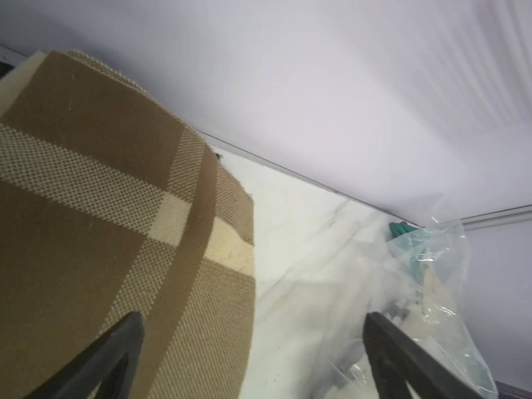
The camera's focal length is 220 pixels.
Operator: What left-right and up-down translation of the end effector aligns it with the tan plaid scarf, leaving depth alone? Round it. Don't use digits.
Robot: left: ten centimetres; up: two centimetres
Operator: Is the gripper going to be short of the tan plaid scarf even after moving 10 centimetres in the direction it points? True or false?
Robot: false
